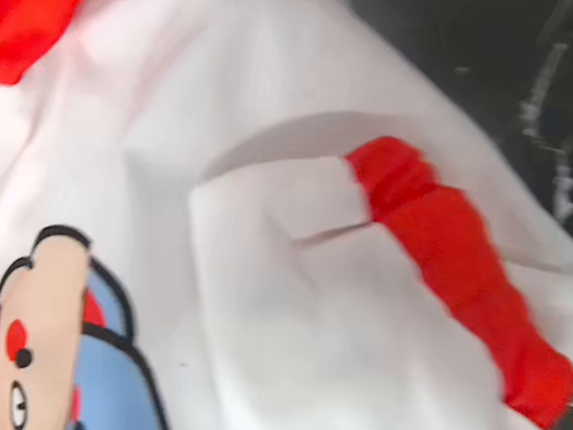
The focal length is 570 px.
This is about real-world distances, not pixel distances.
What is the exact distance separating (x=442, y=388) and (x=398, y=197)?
1.75 inches

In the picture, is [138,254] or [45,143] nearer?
[138,254]

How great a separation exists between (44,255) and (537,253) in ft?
0.482

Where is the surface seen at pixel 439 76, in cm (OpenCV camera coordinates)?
(4.8, -4.1, 18.6)

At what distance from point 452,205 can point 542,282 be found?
0.040 m

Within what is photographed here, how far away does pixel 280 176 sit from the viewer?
14.8 centimetres

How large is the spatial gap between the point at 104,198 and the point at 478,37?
125 millimetres

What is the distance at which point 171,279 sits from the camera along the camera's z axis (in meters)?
0.154

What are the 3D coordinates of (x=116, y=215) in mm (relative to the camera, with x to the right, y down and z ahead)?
(-50, 0, 160)

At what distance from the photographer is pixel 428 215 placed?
14.5cm

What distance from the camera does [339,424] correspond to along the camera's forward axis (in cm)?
14.0

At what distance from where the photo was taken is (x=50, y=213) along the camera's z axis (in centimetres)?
17.4

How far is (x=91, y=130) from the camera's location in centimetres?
16.9

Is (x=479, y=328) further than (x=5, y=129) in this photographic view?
No

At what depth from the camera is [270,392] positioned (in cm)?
14.1

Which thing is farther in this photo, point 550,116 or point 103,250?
point 550,116

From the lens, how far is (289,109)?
16.0cm

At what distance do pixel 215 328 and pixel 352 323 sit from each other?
0.035m

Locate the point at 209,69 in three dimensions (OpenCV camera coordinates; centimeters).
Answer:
(-2.3, -3.9, 16.1)

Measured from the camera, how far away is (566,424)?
7.11 inches

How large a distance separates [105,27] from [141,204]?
0.054m
